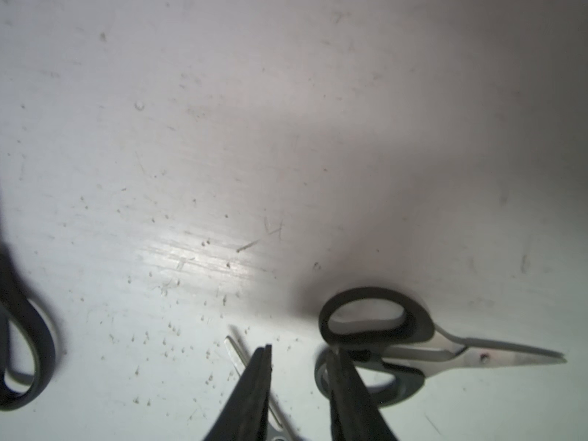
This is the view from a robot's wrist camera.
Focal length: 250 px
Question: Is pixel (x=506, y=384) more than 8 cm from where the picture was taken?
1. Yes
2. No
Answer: 1. Yes

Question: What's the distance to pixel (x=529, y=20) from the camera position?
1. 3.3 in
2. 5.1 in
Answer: 1. 3.3 in

